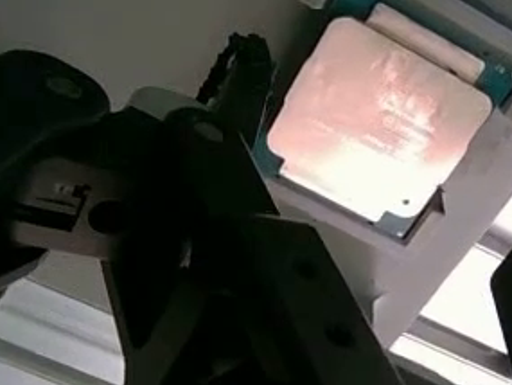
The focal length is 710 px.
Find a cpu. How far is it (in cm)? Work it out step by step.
Pixel: (381, 123)
Edge pixels: (294, 83), (449, 172)
Span in pixels = √((449 − 294)² + (172 − 83)²) = 179 px
Real span ≈ 4.3 cm
Depth = focal length × real span / span in pixels = 710 × 4.3 / 179 = 17.1 cm
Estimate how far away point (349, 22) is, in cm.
15.4
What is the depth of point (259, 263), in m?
0.09
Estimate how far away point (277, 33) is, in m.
0.17
